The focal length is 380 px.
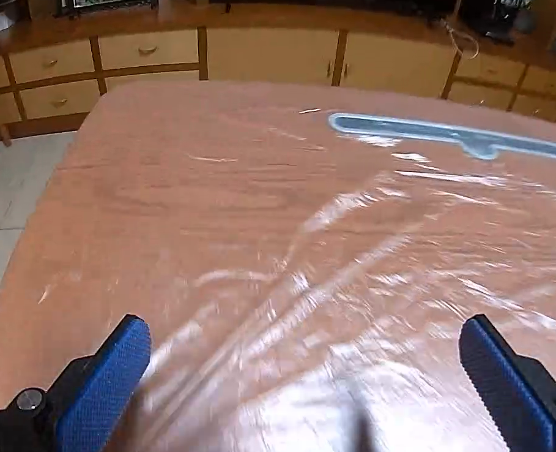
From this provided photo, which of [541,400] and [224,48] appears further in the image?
[224,48]

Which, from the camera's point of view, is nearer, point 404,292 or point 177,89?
point 404,292

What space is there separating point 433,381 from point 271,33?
1509 mm

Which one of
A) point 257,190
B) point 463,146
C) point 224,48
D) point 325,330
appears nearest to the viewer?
point 325,330

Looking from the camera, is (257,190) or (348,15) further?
(348,15)

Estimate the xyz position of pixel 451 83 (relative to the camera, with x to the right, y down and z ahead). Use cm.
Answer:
(85.2, -70.9, 162.7)

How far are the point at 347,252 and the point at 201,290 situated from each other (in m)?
0.085

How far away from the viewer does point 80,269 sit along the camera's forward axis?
195 millimetres

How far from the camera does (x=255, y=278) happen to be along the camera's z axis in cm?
20.0

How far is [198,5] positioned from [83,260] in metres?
1.642

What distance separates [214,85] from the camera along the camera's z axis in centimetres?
33.5

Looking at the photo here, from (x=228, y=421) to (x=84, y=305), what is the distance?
0.098 m

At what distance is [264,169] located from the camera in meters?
0.258

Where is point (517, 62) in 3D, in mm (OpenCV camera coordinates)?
(1234, -852, 1528)

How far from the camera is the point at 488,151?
0.979ft

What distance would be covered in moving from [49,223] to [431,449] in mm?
255

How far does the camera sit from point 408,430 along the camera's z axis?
0.147m

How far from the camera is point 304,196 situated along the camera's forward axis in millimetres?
243

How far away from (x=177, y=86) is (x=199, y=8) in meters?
1.397

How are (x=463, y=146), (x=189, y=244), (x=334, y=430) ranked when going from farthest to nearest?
(x=463, y=146) → (x=189, y=244) → (x=334, y=430)

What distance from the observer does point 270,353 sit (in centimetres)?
17.2

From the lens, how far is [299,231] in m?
0.223

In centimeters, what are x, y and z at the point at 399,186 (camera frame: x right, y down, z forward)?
(8.6, -2.8, 25.6)
